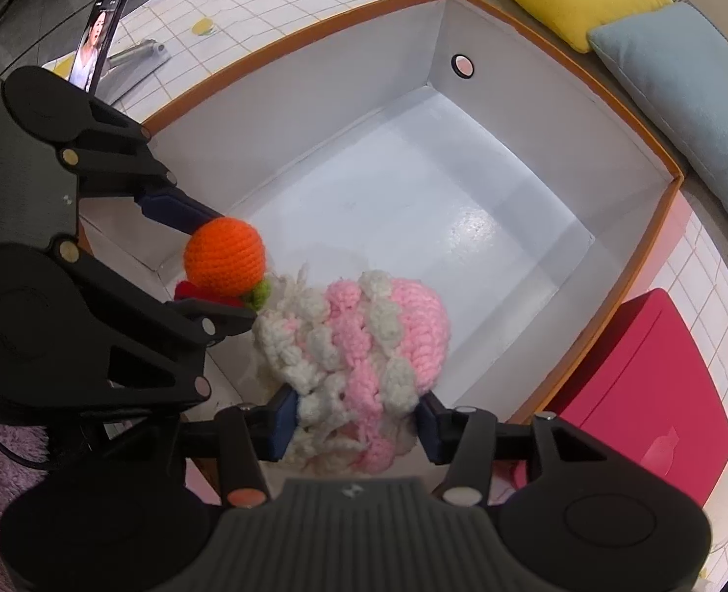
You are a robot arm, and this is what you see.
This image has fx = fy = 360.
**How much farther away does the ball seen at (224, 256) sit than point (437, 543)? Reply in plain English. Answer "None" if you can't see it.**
Relative to the camera, the ball seen at (224, 256) is deeper than point (437, 543) by 11.4 centimeters.

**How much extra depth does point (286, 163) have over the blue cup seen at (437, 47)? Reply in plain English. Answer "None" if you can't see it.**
None

